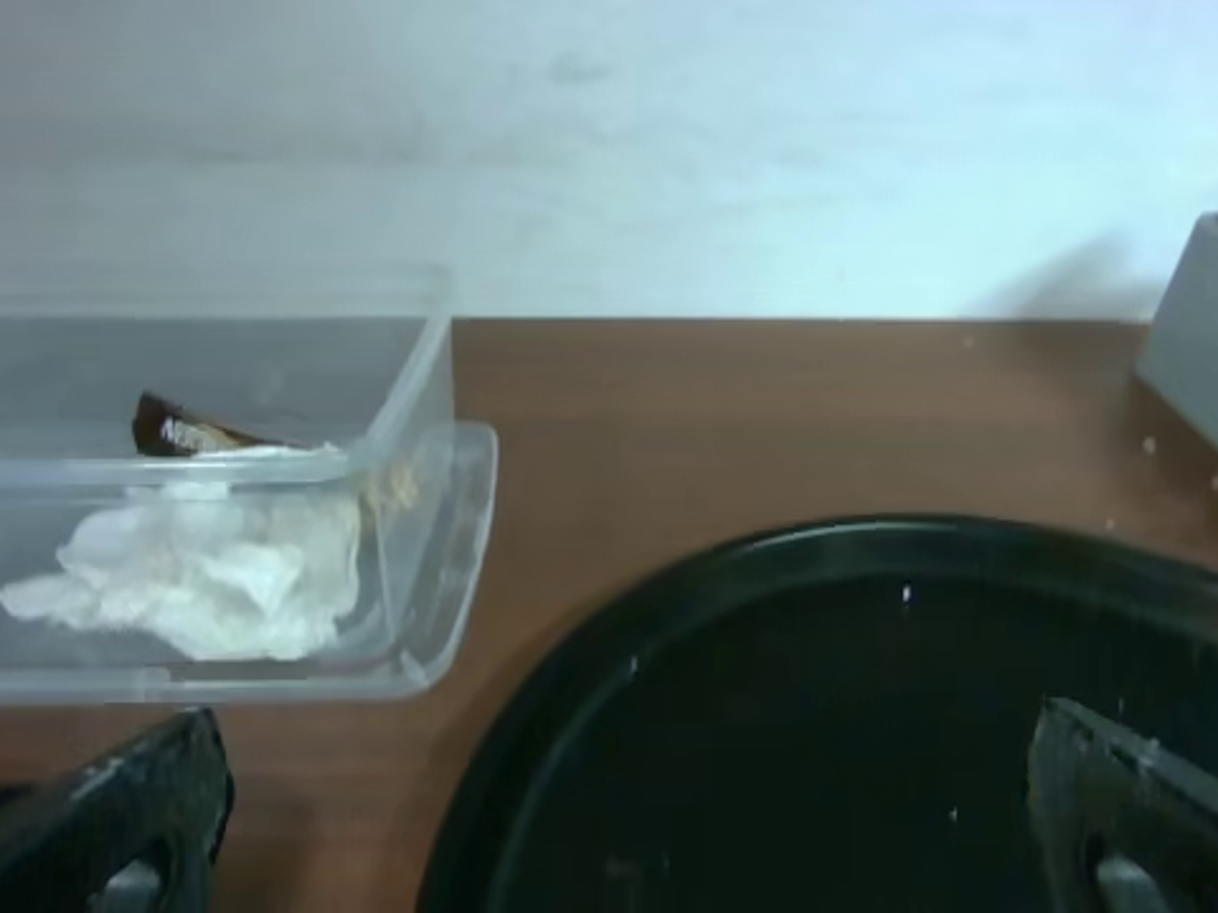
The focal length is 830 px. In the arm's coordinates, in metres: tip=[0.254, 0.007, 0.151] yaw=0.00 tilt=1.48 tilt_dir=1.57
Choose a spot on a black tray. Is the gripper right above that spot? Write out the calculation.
Black tray: pixel (752, 757)
Going straight down, the gripper lands: below the picture
Gap right in the picture ≈ 0.041 m
Gap up in the picture ≈ 0.125 m
Picture right, in the arm's axes = (cos(yaw), sin(yaw)) = (cos(0.00), sin(0.00)) = (1.000, 0.000)
Picture up, in the arm's axes = (-sin(yaw), cos(yaw)) = (0.000, 1.000)
Move = gap right × picture right + gap up × picture up = 0.041 × (1.000, 0.000) + 0.125 × (0.000, 1.000) = (0.041, 0.125) m
Goal = tip + move = (0.254, 0.007) + (0.041, 0.125) = (0.295, 0.132) m
Length of the move = √(0.041² + 0.125²) = 0.132 m
Lined up (within 0.02 m)? 0.132 ≥ 0.02, so no
